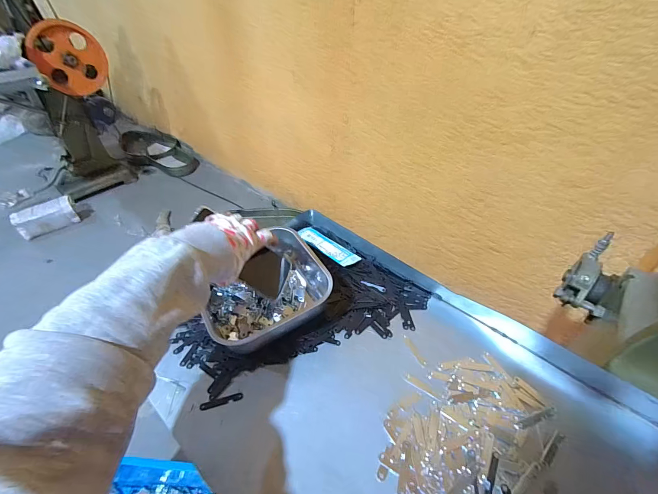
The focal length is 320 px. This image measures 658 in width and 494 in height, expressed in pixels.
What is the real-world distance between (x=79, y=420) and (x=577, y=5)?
3.818ft

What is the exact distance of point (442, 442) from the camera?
1.206ft

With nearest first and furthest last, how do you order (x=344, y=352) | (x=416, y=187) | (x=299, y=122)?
1. (x=344, y=352)
2. (x=416, y=187)
3. (x=299, y=122)

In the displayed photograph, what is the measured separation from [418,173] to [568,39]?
1.944 feet

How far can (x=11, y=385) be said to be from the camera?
0.195m

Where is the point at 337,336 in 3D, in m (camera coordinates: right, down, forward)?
(0.012, 0.133, 0.474)

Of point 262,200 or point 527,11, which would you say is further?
point 262,200

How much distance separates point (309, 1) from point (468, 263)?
1233 mm

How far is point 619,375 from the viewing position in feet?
1.311

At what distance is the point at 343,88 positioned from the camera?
52.52 inches

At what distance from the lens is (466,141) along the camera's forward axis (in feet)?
3.649

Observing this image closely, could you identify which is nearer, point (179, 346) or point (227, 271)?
point (227, 271)

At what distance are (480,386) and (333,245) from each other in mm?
315

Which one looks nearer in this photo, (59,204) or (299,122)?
(299,122)

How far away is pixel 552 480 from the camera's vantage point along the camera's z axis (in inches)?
13.67

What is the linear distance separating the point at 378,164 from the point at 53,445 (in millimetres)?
1365

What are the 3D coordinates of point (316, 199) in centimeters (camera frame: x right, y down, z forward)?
(-7.3, -27.3, 181.9)

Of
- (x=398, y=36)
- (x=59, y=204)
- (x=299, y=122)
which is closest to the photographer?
(x=398, y=36)

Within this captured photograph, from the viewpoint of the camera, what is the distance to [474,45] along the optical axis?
956 millimetres

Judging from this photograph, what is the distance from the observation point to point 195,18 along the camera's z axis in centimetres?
188.8

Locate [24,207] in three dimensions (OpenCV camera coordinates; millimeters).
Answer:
(-1802, -234, 1886)

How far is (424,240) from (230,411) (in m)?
1.204

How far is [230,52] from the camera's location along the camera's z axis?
1.838m
